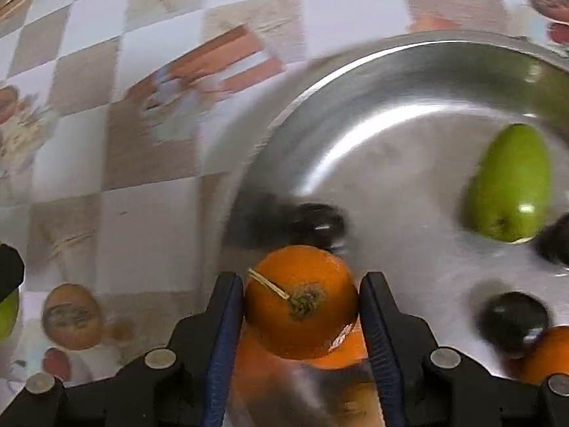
[request] Starting from the centre of the picture, which direction leads away from the green fruit at (x=508, y=195), left or right?
[reply] left
[request] With scissors working up from the picture's bottom, which of the green fruit at (x=508, y=195) or the orange at (x=300, y=326) do they reach first?
[reply] the orange
[request] If the picture were mirrored vertically, on which side of the orange at (x=300, y=326) would the green fruit at (x=508, y=195) show up, left or right?
[reply] right
